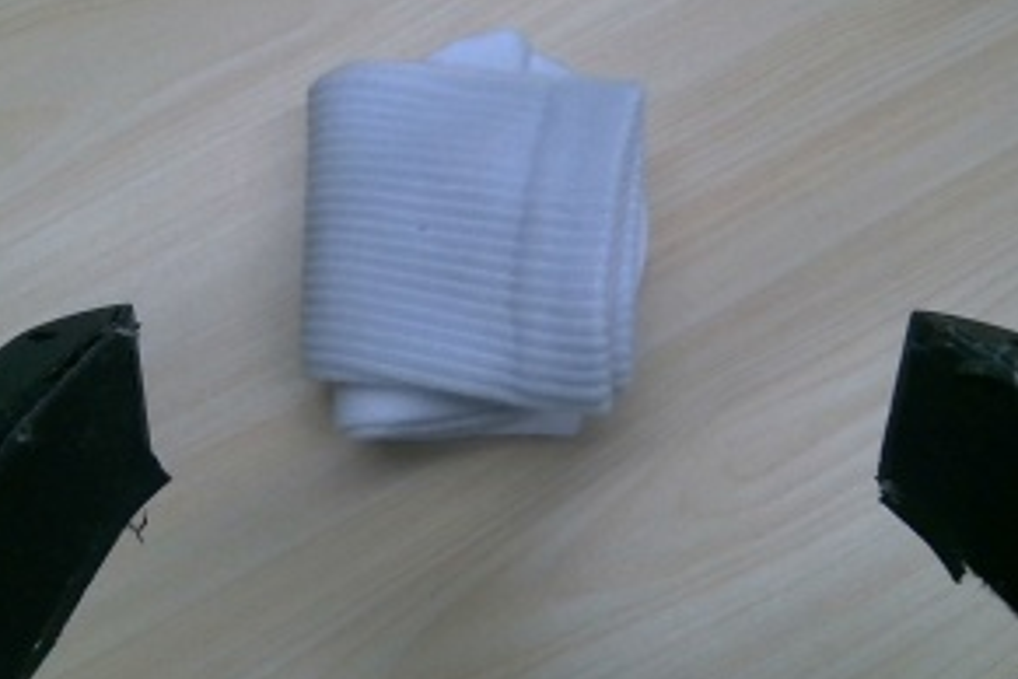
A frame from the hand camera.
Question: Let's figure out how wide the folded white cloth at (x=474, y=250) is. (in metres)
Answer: Best guess: 0.074 metres.

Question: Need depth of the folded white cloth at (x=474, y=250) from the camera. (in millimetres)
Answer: Approximately 158 millimetres.

